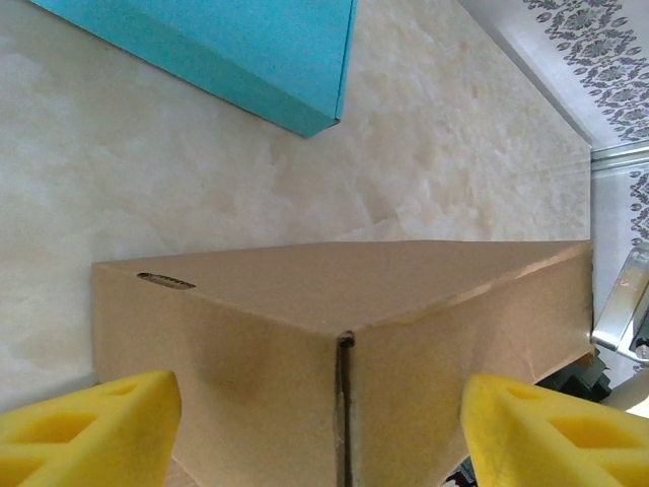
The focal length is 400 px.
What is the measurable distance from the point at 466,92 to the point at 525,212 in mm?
170

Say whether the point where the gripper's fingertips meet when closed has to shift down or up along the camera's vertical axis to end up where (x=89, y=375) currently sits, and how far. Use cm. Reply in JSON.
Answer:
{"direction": "down", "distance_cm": 2.4}

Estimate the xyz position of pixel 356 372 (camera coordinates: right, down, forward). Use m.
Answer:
(0.007, 0.023, 0.074)

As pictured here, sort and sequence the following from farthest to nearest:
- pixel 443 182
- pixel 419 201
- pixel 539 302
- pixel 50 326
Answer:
pixel 443 182, pixel 419 201, pixel 50 326, pixel 539 302

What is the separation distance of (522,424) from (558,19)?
1.740 feet

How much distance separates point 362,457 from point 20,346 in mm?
156

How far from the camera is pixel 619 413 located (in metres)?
0.071

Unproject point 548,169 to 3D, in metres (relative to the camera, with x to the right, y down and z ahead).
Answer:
(0.311, -0.104, 0.534)

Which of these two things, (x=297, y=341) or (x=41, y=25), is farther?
(x=41, y=25)

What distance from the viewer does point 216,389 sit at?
0.336 ft

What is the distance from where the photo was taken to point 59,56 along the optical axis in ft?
0.581

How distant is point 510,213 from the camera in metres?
0.454

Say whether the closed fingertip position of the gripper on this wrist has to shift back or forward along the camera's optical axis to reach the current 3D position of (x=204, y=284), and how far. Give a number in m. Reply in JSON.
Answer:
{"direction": "forward", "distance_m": 0.031}

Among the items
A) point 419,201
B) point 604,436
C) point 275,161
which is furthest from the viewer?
point 419,201

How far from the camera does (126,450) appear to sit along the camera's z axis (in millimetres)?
70

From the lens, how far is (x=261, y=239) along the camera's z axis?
0.239 metres

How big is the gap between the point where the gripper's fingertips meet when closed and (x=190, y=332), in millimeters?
42

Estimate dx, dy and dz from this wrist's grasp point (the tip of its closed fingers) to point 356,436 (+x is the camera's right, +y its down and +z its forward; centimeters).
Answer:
(0.6, 0.1, -1.9)

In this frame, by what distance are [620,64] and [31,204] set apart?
0.639 m

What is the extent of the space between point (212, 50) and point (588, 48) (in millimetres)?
498

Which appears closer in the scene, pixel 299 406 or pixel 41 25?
pixel 299 406

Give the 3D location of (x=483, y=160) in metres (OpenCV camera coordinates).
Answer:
(0.174, -0.091, 0.419)

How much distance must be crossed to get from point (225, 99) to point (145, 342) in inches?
5.85

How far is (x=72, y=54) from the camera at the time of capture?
0.180 metres

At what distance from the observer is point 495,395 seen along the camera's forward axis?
3.10 inches

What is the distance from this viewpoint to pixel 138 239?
0.637 feet

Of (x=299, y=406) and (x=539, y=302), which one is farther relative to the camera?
(x=539, y=302)
